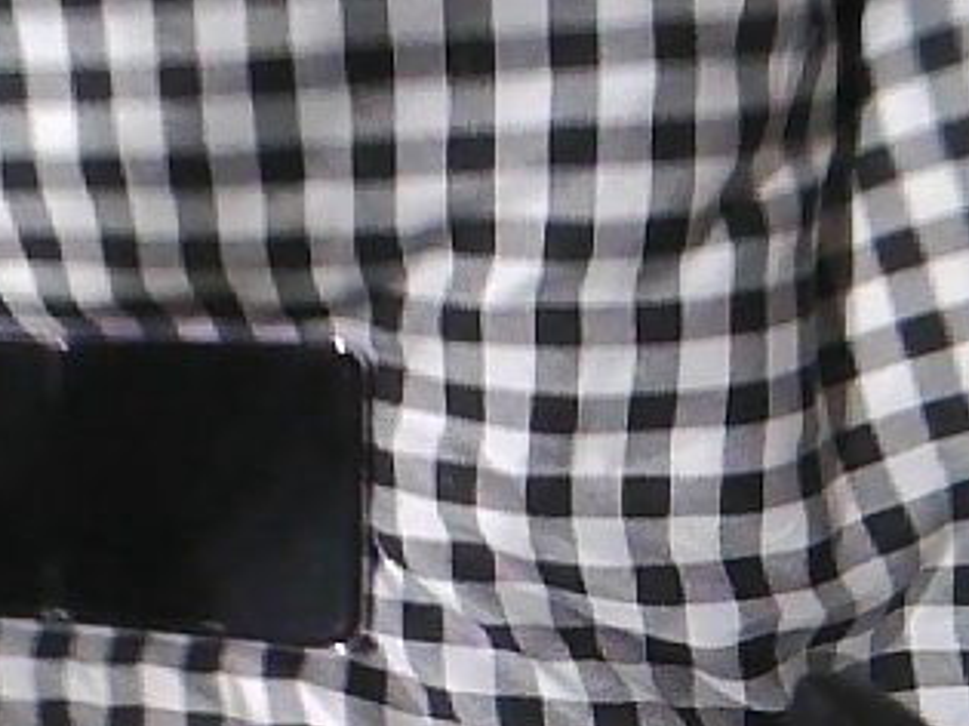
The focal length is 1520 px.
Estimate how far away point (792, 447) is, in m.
0.35
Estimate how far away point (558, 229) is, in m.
0.33
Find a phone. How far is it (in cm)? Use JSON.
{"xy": [69, 478], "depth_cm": 38.7}
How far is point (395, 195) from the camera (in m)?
0.34
